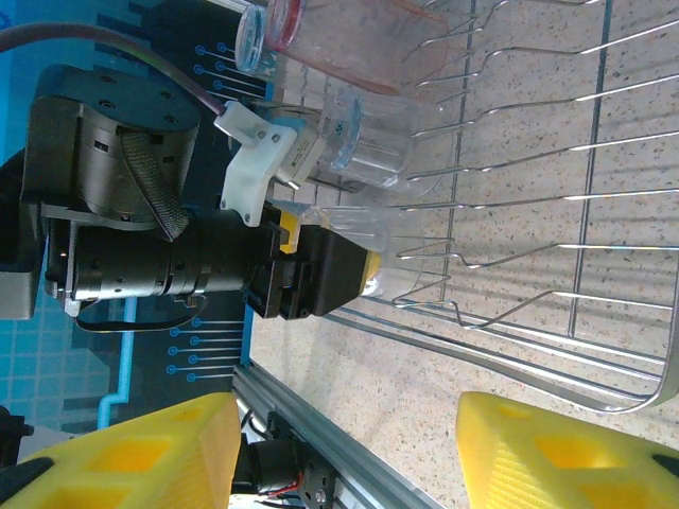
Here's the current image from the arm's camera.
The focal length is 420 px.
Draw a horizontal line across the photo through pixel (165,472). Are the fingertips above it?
Yes.
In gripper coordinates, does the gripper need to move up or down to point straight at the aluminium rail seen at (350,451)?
Down.
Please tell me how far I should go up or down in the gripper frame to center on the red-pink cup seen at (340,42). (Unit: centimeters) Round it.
Up: 8 cm.
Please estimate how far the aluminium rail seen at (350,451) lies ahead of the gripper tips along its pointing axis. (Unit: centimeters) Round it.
26 cm.
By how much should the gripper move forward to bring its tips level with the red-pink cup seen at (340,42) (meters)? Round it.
0.30 m.
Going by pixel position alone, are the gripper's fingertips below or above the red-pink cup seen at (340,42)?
Below.
